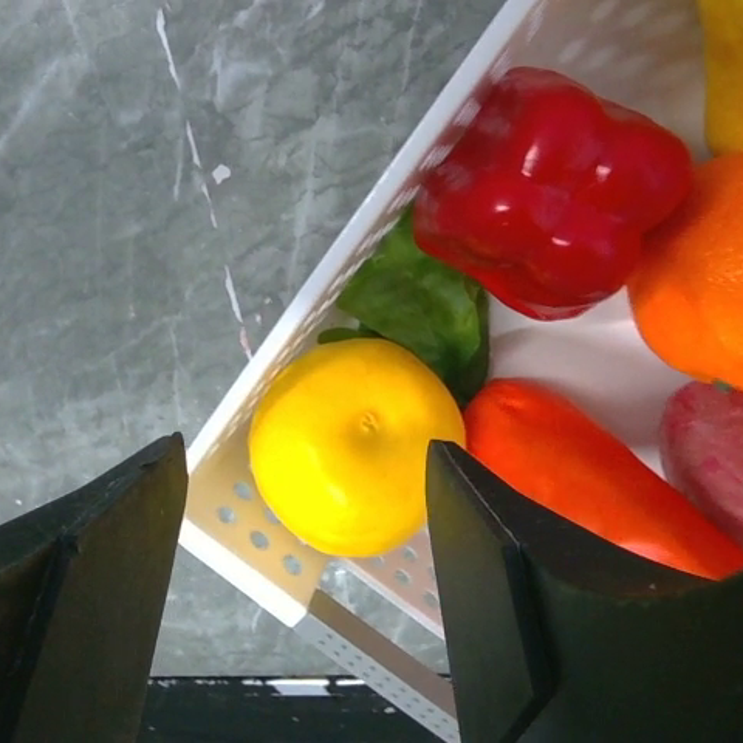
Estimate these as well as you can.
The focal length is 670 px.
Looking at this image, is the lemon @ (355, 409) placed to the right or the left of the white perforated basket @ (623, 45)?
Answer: left
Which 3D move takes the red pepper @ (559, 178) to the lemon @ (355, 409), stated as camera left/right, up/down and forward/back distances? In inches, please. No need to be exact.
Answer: left: 2 inches; down: 2 inches; forward: 2 inches
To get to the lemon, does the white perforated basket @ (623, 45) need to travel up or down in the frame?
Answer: down
